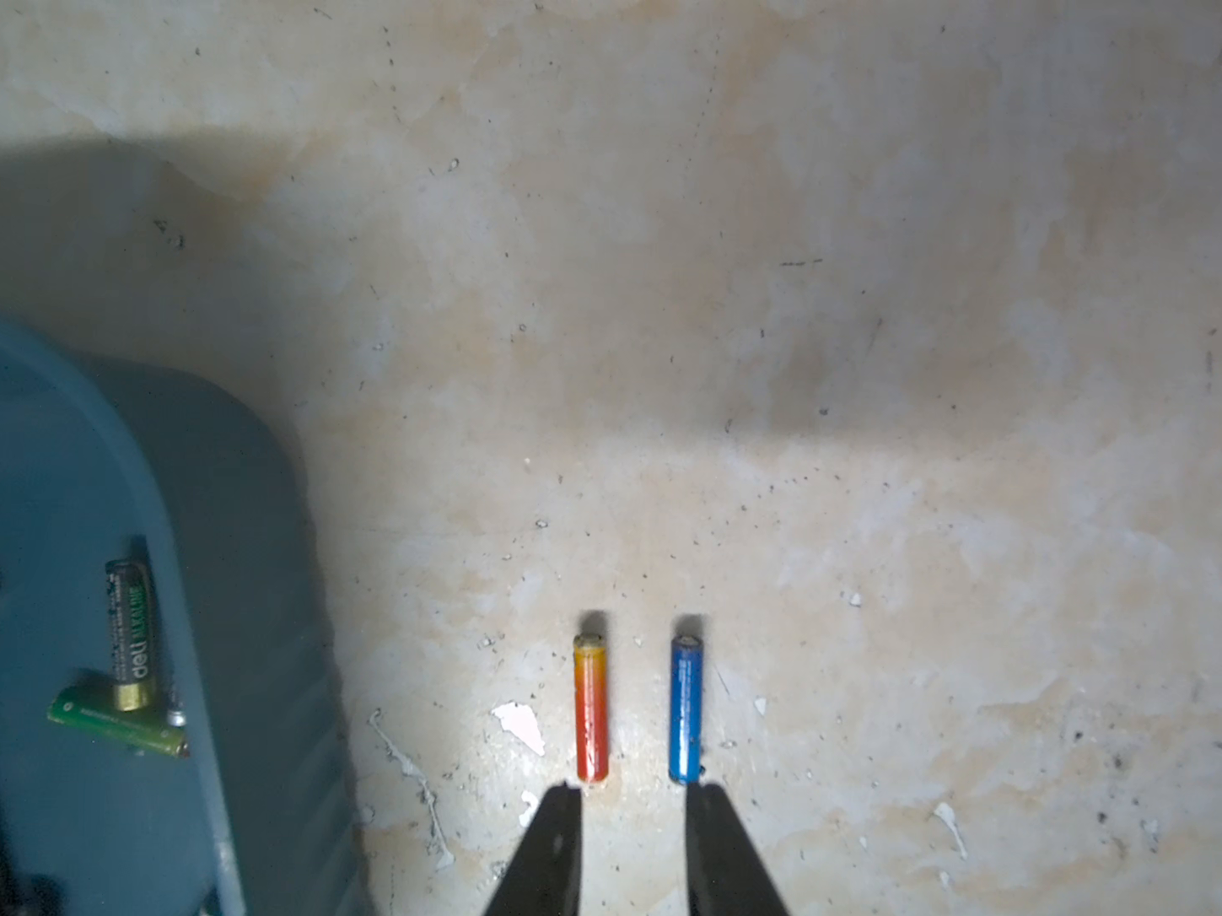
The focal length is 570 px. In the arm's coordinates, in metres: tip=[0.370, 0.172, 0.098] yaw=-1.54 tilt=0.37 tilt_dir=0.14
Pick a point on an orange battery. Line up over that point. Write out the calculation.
Orange battery: at (593, 710)
Spot straight below the gripper: (620, 641)
Offset right in the image: about -0.008 m
Offset up in the image: about -0.018 m
Image right, in the arm's axes = (cos(yaw), sin(yaw)) = (cos(-1.54), sin(-1.54)) = (0.031, -1.000)
Image up, in the arm's axes = (-sin(yaw), cos(yaw)) = (1.000, 0.031)
Move = offset right * image right + offset up * image up = -0.008 * (0.031, -1.000) + (-0.018) * (1.000, 0.031) = (-0.018, 0.007) m
Goal = tip + move = (0.370, 0.172) + (-0.018, 0.007) = (0.352, 0.179) m
Length of the move = sqrt((-0.018)^2 + 0.007^2) = 0.019 m
Already lined up (within 0.02 m)? 0.019 < 0.02, so yes
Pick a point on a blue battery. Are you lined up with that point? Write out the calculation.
Blue battery: at (686, 710)
Spot straight below the gripper: (620, 641)
Offset right in the image: about 0.021 m
Offset up in the image: about -0.017 m
Image right, in the arm's axes = (cos(yaw), sin(yaw)) = (cos(-1.54), sin(-1.54)) = (0.031, -1.000)
Image up, in the arm's axes = (-sin(yaw), cos(yaw)) = (1.000, 0.031)
Move = offset right * image right + offset up * image up = 0.021 * (0.031, -1.000) + (-0.017) * (1.000, 0.031) = (-0.016, -0.022) m
Goal = tip + move = (0.370, 0.172) + (-0.016, -0.022) = (0.354, 0.150) m
Length of the move = sqrt((-0.016)^2 + (-0.022)^2) = 0.027 m
Lined up (within 0.02 m)? 0.027 >= 0.02, so no
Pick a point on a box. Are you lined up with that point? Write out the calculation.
Box: at (255, 612)
Spot straight below the gripper: (620, 641)
Offset right in the image: about -0.088 m
Offset up in the image: about 0.020 m
Image right, in the arm's axes = (cos(yaw), sin(yaw)) = (cos(-1.54), sin(-1.54)) = (0.031, -1.000)
Image up, in the arm's axes = (-sin(yaw), cos(yaw)) = (1.000, 0.031)
Move = offset right * image right + offset up * image up = -0.088 * (0.031, -1.000) + 0.020 * (1.000, 0.031) = (0.017, 0.089) m
Goal = tip + move = (0.370, 0.172) + (0.017, 0.089) = (0.387, 0.261) m
Length of the move = sqrt(0.017^2 + 0.089^2) = 0.091 m
Lined up (within 0.02 m)? 0.091 >= 0.02, so no
